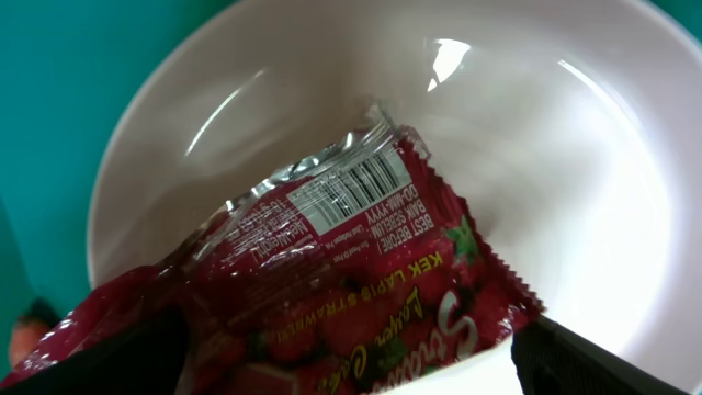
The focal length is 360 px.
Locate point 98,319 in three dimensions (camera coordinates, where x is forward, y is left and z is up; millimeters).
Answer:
(81, 58, -28)

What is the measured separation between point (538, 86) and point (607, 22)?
19 millimetres

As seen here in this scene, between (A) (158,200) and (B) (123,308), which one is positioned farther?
(A) (158,200)

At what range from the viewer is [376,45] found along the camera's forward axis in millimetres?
91

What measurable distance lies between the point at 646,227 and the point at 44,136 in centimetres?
18.3

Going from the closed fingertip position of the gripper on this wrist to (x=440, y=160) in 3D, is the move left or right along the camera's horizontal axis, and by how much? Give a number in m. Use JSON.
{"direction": "right", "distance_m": 0.026}

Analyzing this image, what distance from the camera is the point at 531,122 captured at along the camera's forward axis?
0.310 feet

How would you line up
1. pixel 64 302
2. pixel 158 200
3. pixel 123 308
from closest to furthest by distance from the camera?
pixel 123 308 → pixel 158 200 → pixel 64 302

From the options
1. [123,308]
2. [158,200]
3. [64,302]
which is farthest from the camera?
[64,302]

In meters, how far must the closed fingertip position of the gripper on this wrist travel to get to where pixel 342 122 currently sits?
0.056

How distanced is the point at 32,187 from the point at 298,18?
10.4 cm

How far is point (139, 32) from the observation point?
9.6 centimetres

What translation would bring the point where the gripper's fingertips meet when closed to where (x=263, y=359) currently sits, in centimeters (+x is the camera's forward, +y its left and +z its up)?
(-1.3, 2.0, -0.4)

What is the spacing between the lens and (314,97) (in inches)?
3.84

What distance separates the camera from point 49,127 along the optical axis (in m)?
0.108

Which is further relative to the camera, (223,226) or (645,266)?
(645,266)

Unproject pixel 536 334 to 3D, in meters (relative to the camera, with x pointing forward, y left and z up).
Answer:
(0.084, -0.044, -0.032)

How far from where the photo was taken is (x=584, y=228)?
0.350 ft

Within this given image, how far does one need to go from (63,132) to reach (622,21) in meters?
0.150

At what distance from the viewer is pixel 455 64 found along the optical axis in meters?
0.091

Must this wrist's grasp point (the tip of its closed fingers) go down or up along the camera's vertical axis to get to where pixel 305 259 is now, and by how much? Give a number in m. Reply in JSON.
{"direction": "up", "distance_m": 0.020}

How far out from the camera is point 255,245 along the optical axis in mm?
82

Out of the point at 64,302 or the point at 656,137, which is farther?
the point at 64,302

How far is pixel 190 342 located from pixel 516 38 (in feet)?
0.353

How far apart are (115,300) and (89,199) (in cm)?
5.2

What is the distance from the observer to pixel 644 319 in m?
0.114

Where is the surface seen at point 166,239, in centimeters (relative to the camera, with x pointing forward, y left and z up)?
(10.8, 5.6, -1.2)
